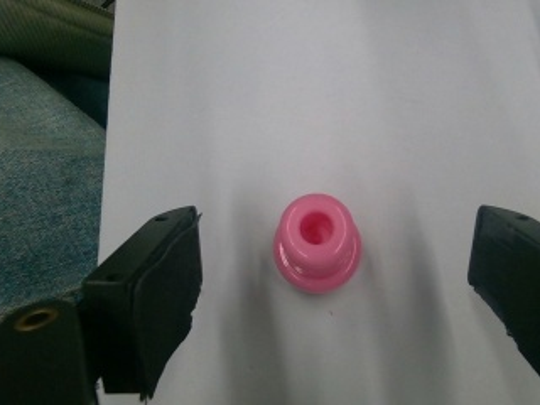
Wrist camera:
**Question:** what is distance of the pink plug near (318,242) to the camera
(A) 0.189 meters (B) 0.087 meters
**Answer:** (B)

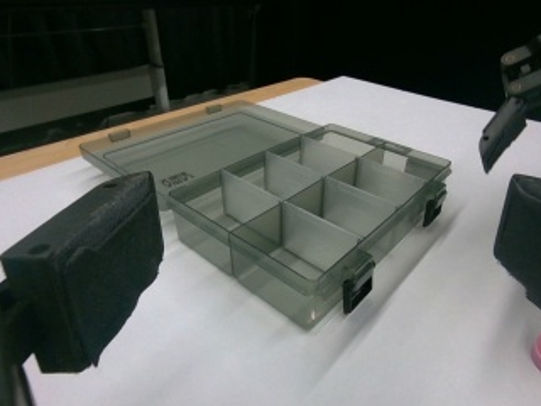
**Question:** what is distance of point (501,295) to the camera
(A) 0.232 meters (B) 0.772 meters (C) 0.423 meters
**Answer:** (A)

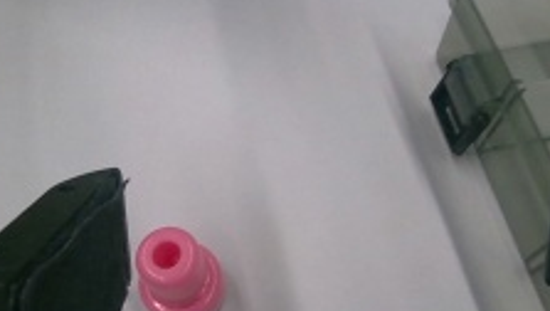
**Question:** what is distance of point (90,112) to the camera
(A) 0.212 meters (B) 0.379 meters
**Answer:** (A)

